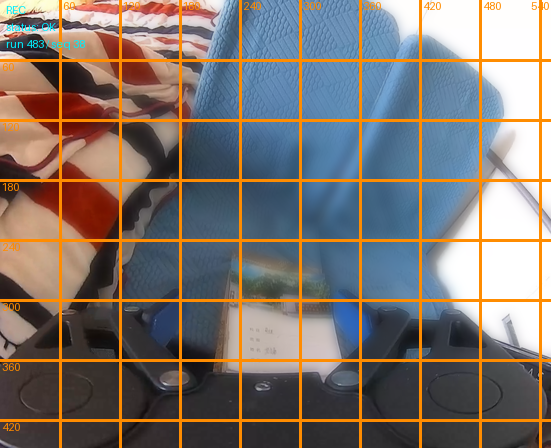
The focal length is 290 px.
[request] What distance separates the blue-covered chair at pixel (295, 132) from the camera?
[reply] Approx. 0.612 meters.
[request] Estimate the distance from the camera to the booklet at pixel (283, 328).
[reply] Approx. 0.431 meters.
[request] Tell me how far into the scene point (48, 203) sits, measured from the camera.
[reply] Approx. 0.282 meters.
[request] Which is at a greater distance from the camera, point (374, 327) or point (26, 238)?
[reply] Point (26, 238).
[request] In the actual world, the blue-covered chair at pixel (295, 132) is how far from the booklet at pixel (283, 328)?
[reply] Approx. 0.403 meters.
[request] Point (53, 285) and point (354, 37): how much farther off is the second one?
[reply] Approx. 0.240 meters.
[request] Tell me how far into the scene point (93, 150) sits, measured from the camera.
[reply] Approx. 0.376 meters.
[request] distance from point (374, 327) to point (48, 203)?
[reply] Approx. 0.374 meters.
